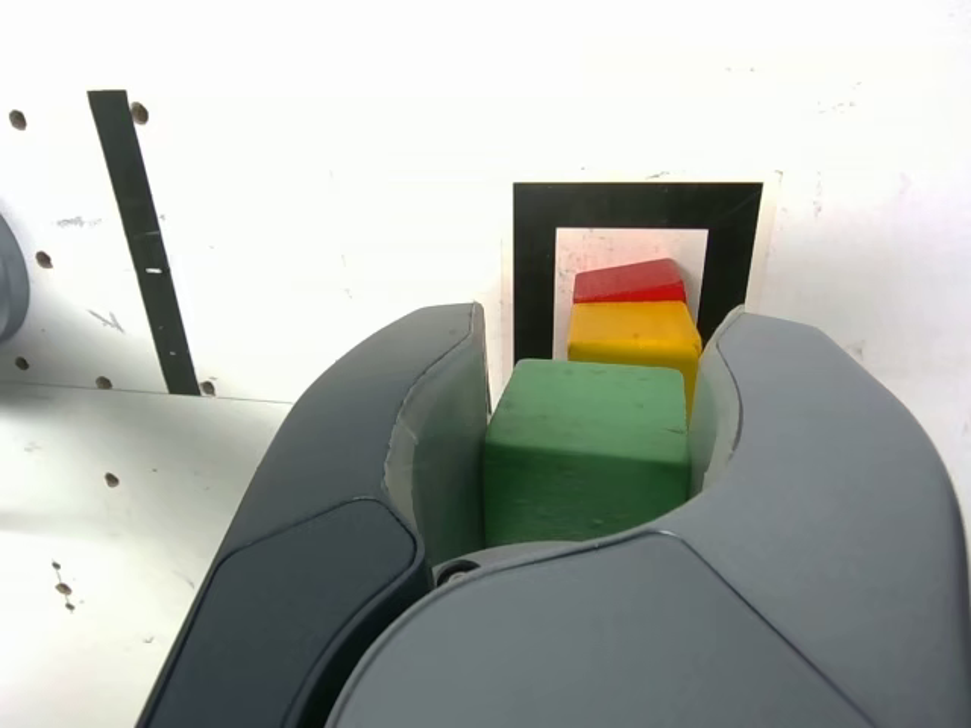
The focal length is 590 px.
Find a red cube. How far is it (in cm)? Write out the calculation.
Position in the image: (630, 279)
Endpoints: (573, 282), (683, 279)
Apparent size = √((683 − 573)² + (282 − 279)²) = 110 px
Real size ≈ 4.3 cm
Depth = focal length × real size ÷ apparent size = 590 × 4.3 ÷ 110 = 23.1 cm
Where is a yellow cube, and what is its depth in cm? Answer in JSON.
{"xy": [636, 338], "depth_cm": 18.9}
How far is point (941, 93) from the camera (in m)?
0.21
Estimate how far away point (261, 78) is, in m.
0.25
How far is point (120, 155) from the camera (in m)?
0.27
